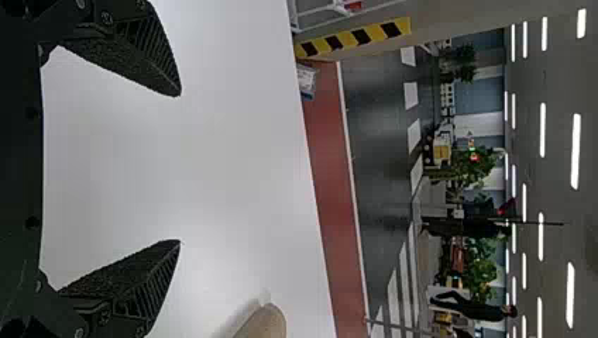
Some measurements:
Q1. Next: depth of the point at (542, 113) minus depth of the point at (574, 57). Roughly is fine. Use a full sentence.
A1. Depth-wise, the point at (542, 113) exceeds the point at (574, 57) by 1.8 m.

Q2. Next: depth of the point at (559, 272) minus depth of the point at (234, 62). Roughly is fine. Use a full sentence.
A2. Depth-wise, the point at (559, 272) exceeds the point at (234, 62) by 5.3 m.

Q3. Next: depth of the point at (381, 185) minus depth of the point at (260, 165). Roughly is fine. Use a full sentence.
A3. Depth-wise, the point at (381, 185) exceeds the point at (260, 165) by 3.8 m.

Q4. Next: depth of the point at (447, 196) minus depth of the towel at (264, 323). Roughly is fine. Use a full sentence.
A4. Depth-wise, the point at (447, 196) exceeds the towel at (264, 323) by 8.5 m.

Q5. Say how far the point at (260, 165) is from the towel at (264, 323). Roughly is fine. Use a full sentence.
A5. The towel at (264, 323) lies at a distance from the point at (260, 165) of about 0.2 m.

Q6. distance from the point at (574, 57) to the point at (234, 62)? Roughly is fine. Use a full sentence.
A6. The distance separating the point at (574, 57) and the point at (234, 62) is roughly 6.8 m.

